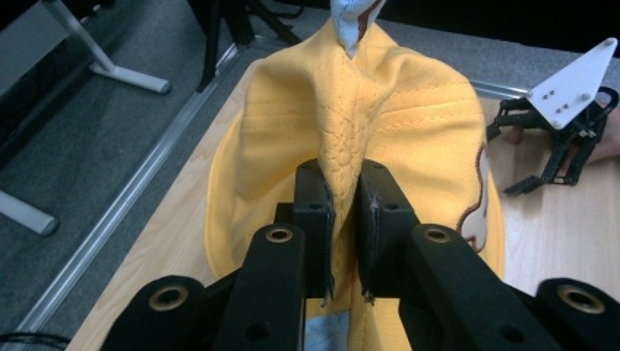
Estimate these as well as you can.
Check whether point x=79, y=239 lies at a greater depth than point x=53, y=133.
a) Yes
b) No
b) No
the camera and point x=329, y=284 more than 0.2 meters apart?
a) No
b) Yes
a) No
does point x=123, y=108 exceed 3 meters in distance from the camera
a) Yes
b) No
b) No
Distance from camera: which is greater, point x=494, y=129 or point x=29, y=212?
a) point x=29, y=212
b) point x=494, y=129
a) point x=29, y=212
